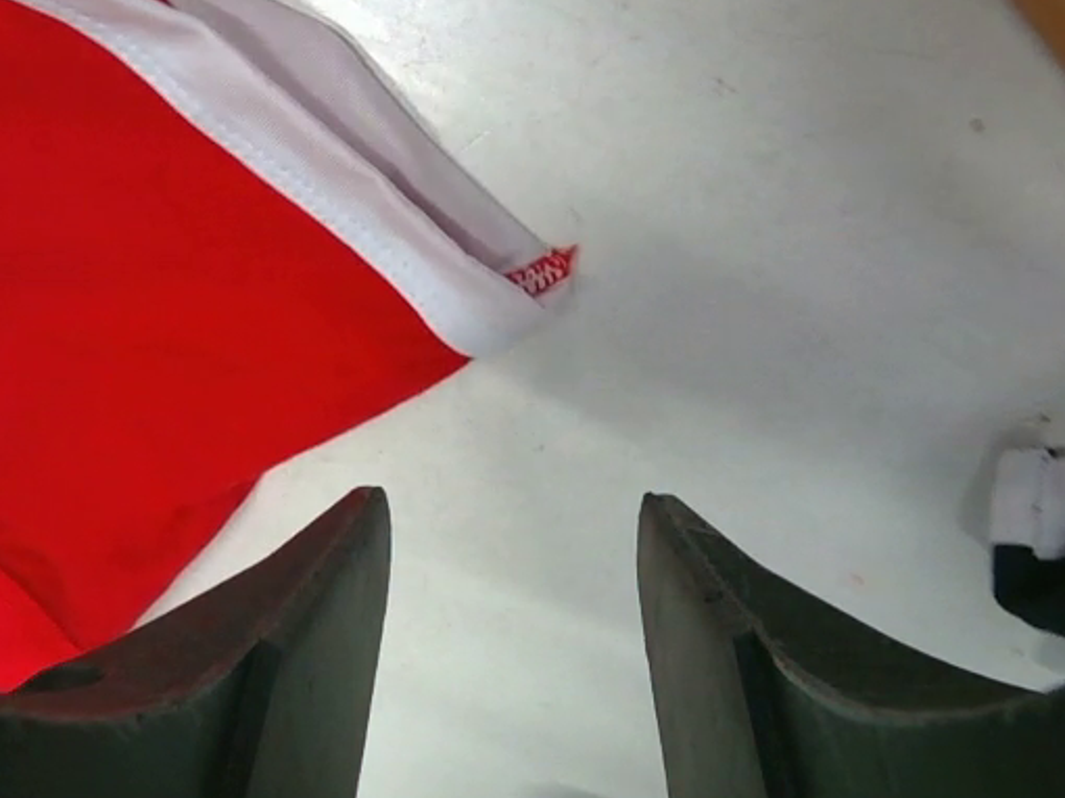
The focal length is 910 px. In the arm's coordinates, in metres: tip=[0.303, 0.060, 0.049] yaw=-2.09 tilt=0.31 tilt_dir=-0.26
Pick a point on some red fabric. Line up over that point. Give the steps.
Red fabric: at (34, 326)
Going straight down, the gripper lands at: (528, 379)
Offset right in the picture: about -0.099 m
Offset up in the picture: about 0.009 m
Picture right, in the arm's axes = (cos(yaw), sin(yaw)) = (cos(-2.09), sin(-2.09)) = (-0.496, -0.868)
Picture up, in the arm's axes = (-sin(yaw), cos(yaw)) = (0.868, -0.496)
Move = offset right * picture right + offset up * picture up = -0.099 * (-0.496, -0.868) + 0.009 * (0.868, -0.496) = (0.057, 0.081) m
Goal = tip + move = (0.303, 0.060) + (0.057, 0.081) = (0.360, 0.141) m
Length of the move = sqrt(0.057^2 + 0.081^2) = 0.099 m
Already lined up (within 0.02 m)? 0.099 >= 0.02, so no
